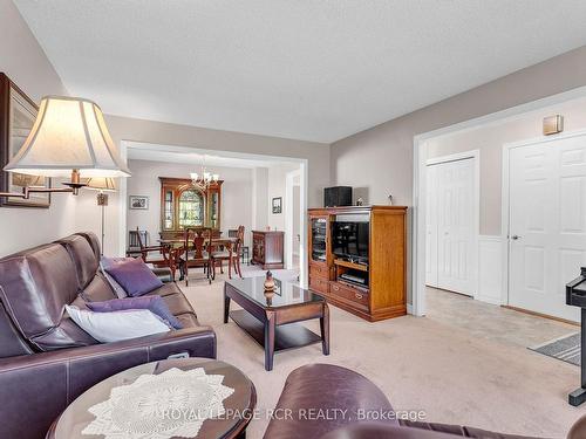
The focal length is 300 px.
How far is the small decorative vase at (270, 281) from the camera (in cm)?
279.3
